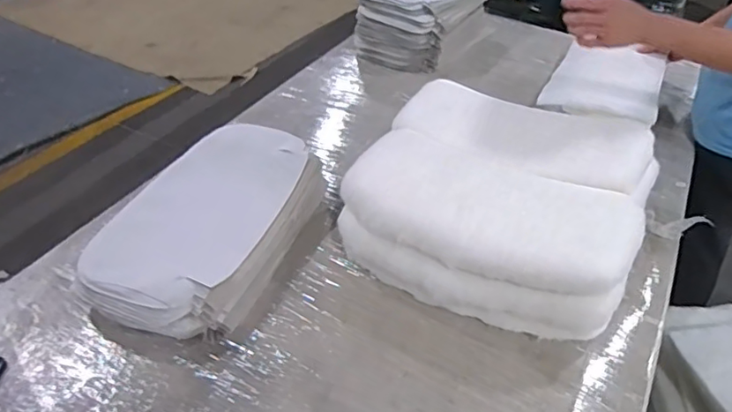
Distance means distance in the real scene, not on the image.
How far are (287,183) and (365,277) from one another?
237mm

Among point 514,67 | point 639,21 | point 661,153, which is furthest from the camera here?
point 514,67

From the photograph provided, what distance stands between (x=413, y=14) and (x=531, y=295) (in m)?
0.908

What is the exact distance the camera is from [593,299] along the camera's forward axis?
0.780 metres

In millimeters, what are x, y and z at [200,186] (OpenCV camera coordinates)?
(-300, -36, 1002)

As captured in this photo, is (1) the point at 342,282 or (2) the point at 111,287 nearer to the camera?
(2) the point at 111,287

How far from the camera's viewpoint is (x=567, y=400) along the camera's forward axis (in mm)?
801

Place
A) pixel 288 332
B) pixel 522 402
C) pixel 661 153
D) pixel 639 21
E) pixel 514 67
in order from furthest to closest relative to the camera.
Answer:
pixel 514 67 > pixel 661 153 > pixel 639 21 > pixel 288 332 > pixel 522 402

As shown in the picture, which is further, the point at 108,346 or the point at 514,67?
the point at 514,67

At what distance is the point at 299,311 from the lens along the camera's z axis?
0.905 m

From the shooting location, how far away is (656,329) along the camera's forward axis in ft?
2.984

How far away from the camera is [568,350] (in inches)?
33.48

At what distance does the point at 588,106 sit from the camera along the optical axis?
4.119ft

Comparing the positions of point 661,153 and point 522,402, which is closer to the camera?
point 522,402

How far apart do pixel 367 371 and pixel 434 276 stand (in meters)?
0.178

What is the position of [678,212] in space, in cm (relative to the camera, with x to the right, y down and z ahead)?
(63.6, 1.2, 110.8)

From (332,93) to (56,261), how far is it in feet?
2.557

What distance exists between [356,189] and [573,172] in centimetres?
36.4

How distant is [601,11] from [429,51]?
0.565 metres

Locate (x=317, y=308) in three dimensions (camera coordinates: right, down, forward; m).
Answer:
(-0.080, 0.169, 0.910)

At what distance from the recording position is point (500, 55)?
5.344 feet

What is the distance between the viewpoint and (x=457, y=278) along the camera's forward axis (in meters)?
0.853

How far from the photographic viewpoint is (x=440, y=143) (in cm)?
100.7
